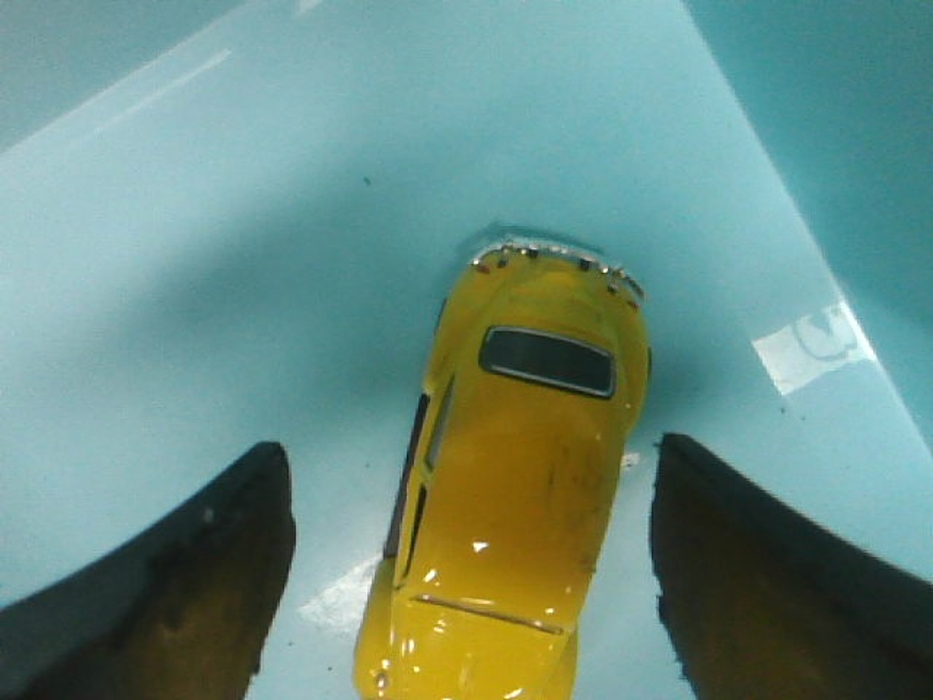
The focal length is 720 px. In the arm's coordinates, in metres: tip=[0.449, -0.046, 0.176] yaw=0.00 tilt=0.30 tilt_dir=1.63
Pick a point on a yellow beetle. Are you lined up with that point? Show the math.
Yellow beetle: at (540, 365)
Spot straight below the gripper: (465, 501)
Offset right in the image ≈ 0.013 m
Offset up in the image ≈ 0.024 m
Image right, in the arm's axes = (cos(yaw), sin(yaw)) = (cos(0.00), sin(0.00)) = (1.000, 0.000)
Image up, in the arm's axes = (-sin(yaw), cos(yaw)) = (0.000, 1.000)
Move = offset right × image right + offset up × image up = 0.013 × (1.000, 0.000) + 0.024 × (0.000, 1.000) = (0.013, 0.024) m
New position = tip + move = (0.449, -0.046) + (0.013, 0.024) = (0.462, -0.022) m
Length of the move = √(0.013² + 0.024²) = 0.027 m
Lined up (within 0.02 m)? 0.027 ≥ 0.02, so no
